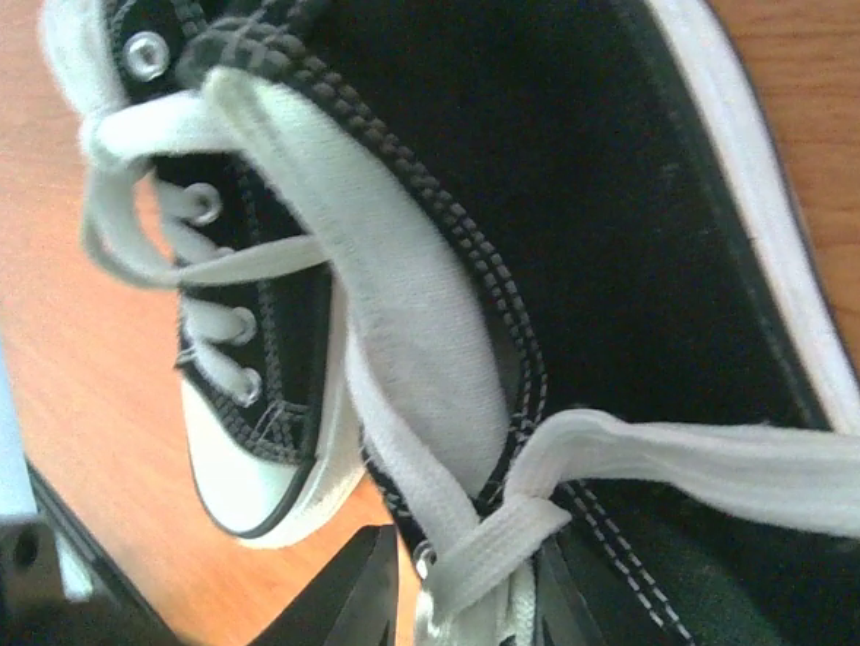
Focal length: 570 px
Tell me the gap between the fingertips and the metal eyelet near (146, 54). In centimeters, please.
13.0 cm.
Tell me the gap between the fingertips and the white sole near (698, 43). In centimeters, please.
8.6 cm.
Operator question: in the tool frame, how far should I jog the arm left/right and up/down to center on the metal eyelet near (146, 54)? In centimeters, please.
7.4 cm to the left, 7.7 cm up.
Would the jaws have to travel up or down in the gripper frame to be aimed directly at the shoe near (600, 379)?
Up.
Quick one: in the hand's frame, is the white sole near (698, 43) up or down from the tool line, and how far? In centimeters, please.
7.6 cm up.
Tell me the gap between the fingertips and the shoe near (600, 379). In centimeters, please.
3.8 cm.
